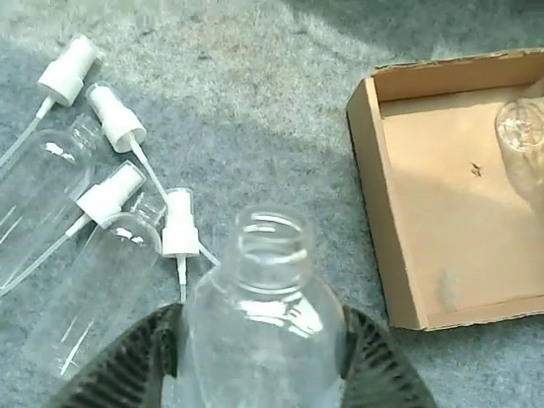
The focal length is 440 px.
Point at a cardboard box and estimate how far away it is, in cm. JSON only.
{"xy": [372, 177], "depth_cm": 27.7}
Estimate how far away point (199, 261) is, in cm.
28.5
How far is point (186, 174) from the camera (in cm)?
29.2
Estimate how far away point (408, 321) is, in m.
0.260
